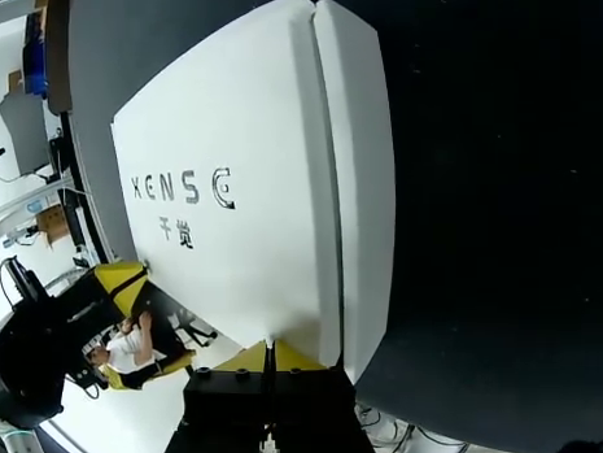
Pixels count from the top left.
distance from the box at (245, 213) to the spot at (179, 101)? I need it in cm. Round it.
roughly 5 centimetres

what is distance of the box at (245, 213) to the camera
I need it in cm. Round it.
roughly 9 centimetres

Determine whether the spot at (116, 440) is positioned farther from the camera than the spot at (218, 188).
yes

